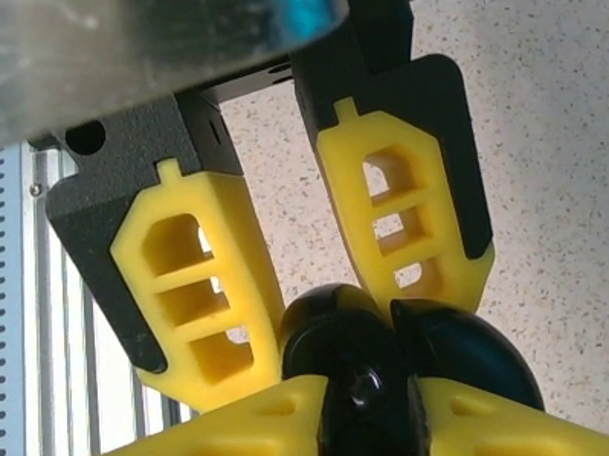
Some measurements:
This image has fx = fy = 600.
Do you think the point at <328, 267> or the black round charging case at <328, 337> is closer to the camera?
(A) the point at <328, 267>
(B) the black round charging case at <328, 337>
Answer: B
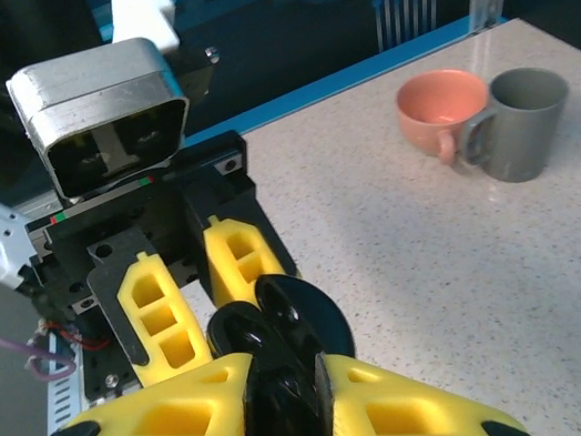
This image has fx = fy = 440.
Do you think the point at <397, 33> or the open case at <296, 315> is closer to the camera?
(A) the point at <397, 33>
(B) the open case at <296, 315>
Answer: B
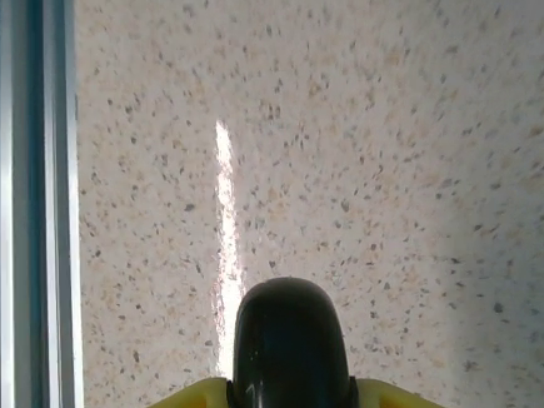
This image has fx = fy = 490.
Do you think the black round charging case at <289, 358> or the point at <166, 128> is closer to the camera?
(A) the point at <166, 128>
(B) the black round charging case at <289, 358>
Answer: B
